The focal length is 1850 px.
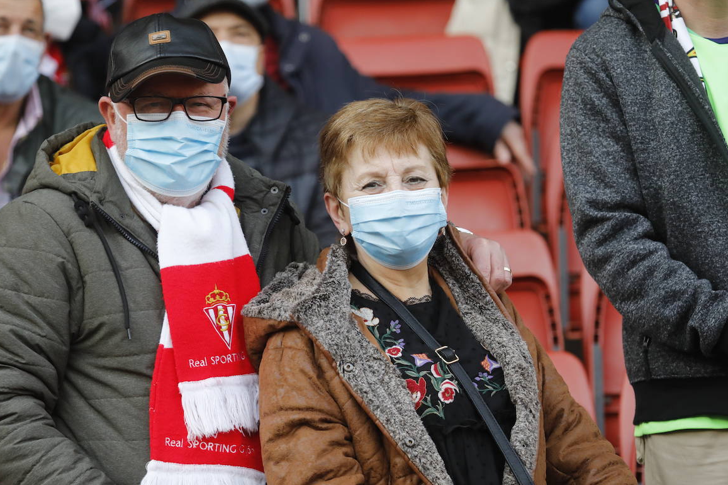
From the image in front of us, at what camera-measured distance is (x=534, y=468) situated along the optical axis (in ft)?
11.5

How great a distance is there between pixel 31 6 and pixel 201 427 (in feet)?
12.9

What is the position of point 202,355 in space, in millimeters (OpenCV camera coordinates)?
(-321, 225, 3676)

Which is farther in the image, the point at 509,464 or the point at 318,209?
the point at 318,209

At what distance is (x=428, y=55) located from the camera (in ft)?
27.9

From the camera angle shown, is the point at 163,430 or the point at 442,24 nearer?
the point at 163,430

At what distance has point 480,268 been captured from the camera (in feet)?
13.6

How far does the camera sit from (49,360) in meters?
3.55

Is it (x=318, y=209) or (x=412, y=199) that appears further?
(x=318, y=209)

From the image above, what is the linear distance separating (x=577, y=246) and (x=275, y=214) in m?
0.69

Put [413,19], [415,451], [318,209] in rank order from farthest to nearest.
[413,19], [318,209], [415,451]

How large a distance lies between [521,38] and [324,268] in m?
5.63

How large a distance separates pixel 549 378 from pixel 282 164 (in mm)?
3199

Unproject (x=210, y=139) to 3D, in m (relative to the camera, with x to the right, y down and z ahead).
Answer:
(-0.33, -0.22, 3.94)

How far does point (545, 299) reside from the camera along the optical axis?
6.17m

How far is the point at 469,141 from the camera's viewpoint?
25.1 ft

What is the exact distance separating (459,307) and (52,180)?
89 centimetres

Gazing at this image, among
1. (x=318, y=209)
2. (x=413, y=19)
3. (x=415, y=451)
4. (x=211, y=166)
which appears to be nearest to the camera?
(x=415, y=451)

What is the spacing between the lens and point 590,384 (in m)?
5.98

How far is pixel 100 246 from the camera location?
3.70m

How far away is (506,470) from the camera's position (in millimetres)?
3490

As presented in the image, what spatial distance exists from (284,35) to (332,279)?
457 centimetres

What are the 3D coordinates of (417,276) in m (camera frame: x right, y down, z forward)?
(0.11, 0.07, 3.92)
